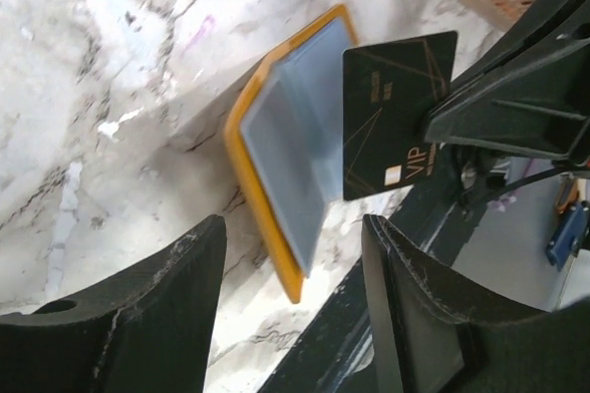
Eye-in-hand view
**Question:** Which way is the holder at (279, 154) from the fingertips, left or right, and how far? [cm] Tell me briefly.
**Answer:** Approximately 1.1 centimeters left.

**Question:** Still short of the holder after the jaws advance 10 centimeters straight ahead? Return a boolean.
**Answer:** false

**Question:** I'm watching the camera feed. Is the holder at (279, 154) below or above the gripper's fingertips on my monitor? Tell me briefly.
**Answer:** In the photo, the holder at (279, 154) is above the gripper's fingertips.

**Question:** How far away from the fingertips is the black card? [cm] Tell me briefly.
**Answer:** 8.1 centimeters from the fingertips.

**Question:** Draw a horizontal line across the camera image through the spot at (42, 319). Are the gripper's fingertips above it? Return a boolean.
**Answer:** True.

